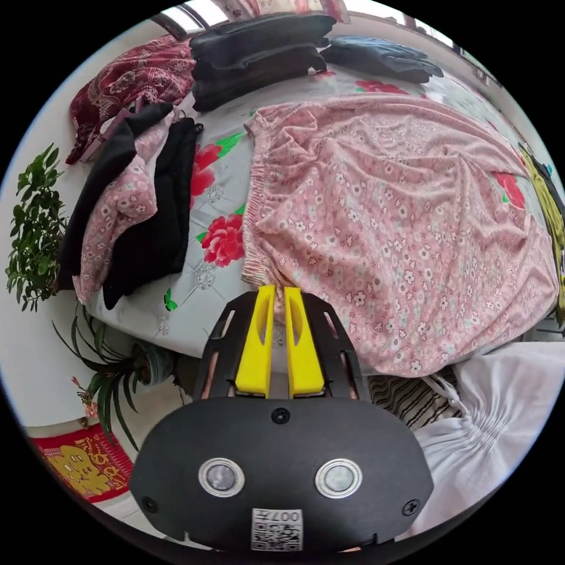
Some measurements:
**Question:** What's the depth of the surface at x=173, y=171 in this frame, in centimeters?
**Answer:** 19.0 cm

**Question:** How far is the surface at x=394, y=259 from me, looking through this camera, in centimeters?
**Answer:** 15.6 cm

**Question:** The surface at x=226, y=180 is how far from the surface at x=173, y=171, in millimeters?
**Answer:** 97 mm

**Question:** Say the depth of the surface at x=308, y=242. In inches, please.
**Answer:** 6.3 in

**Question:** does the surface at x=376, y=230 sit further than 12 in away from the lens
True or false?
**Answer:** False

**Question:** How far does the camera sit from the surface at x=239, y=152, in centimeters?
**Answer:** 21.2 cm

